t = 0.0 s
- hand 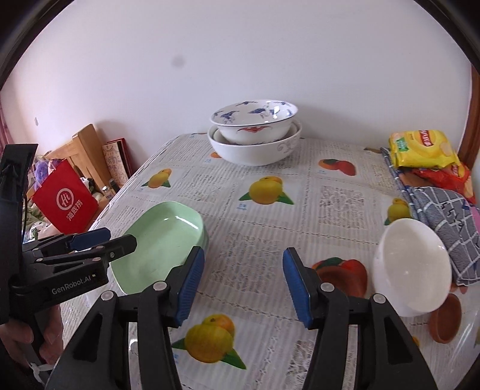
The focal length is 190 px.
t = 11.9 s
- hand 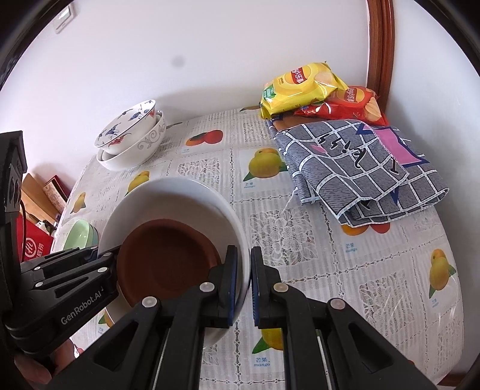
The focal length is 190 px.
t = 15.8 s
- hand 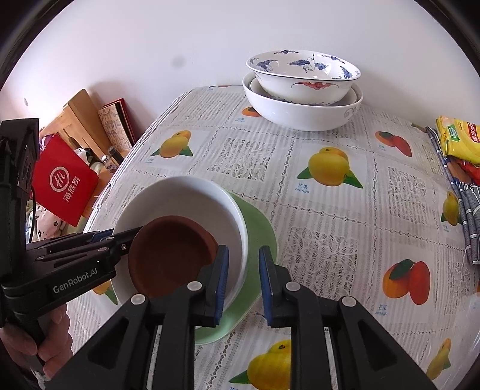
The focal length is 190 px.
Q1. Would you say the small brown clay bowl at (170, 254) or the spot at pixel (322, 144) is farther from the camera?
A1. spot at pixel (322, 144)

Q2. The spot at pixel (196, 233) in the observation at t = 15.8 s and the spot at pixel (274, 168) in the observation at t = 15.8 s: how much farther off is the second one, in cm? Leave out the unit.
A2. 10.0

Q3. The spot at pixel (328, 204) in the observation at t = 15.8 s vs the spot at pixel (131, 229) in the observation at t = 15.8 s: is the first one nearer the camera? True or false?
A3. false

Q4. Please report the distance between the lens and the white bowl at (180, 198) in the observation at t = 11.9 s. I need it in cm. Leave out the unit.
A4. 13.7

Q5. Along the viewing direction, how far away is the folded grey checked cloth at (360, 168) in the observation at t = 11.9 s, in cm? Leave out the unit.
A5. 23.1

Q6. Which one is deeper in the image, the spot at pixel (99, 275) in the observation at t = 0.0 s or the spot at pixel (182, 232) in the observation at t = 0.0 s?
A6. spot at pixel (182, 232) in the observation at t = 0.0 s

